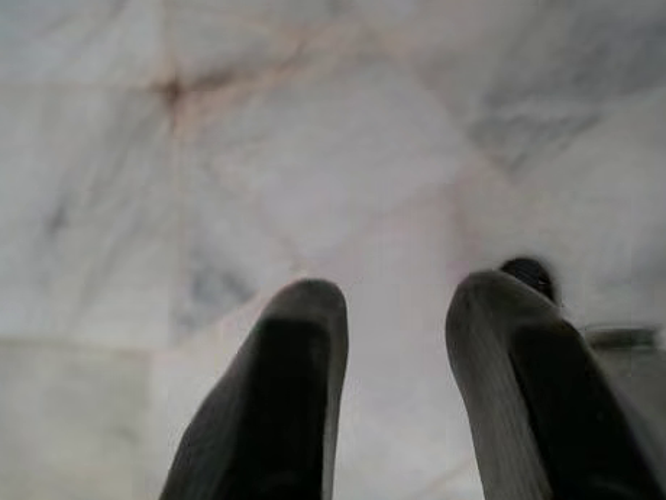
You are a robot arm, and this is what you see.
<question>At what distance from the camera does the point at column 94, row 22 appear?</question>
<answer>approx. 81.2 centimeters</answer>
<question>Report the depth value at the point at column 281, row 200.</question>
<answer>approx. 70.3 centimeters</answer>
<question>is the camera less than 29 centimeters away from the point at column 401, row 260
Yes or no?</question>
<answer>no</answer>
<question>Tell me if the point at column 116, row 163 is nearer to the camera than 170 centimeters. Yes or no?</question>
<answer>yes</answer>
